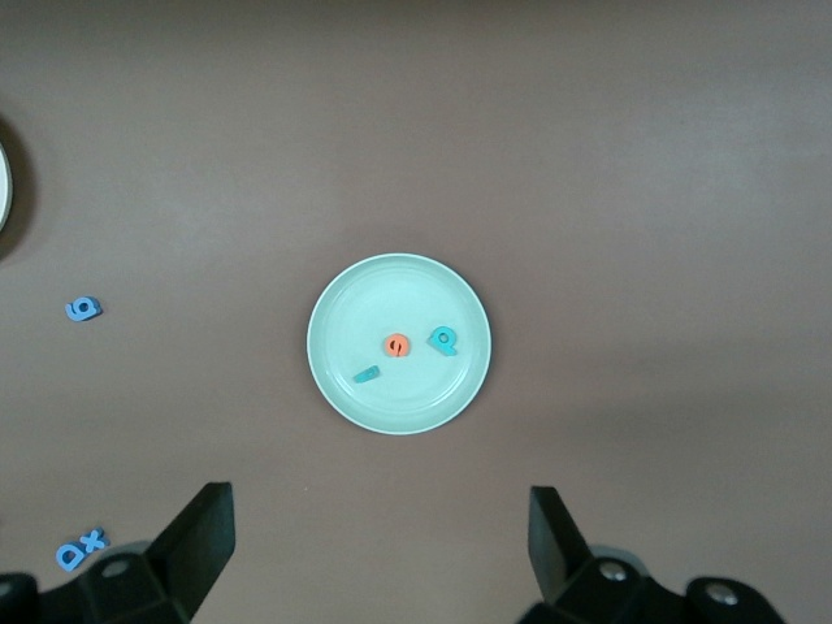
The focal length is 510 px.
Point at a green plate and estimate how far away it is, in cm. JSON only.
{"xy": [408, 295], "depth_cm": 55.7}
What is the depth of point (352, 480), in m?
0.588
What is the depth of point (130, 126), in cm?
54.9
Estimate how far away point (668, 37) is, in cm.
52.9
